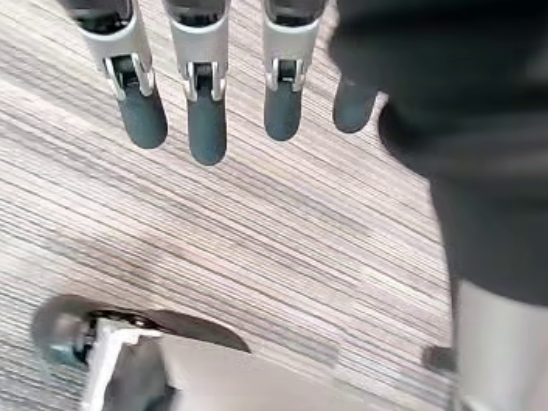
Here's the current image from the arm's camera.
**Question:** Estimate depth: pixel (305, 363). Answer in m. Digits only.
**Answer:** 0.462

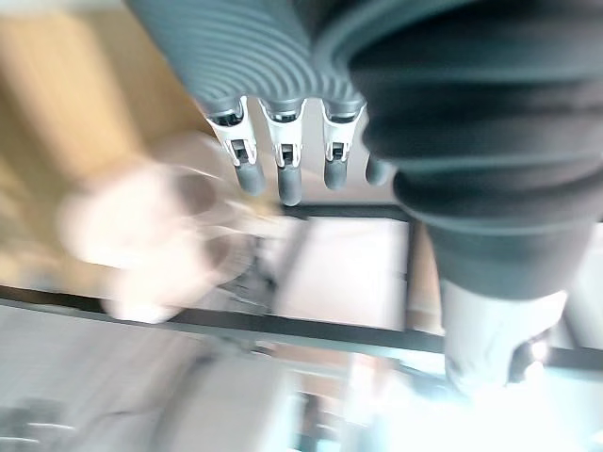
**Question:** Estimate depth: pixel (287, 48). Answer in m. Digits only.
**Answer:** 0.060

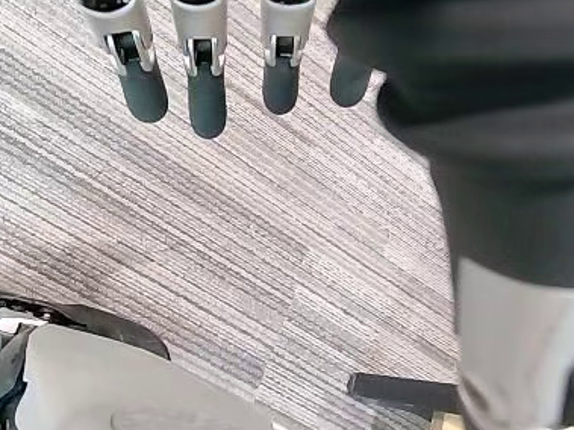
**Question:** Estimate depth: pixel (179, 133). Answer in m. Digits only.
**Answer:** 0.459

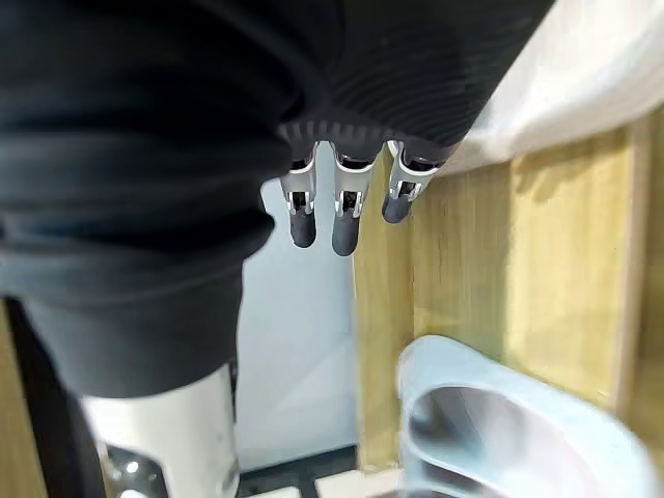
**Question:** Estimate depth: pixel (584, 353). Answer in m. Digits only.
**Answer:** 0.180

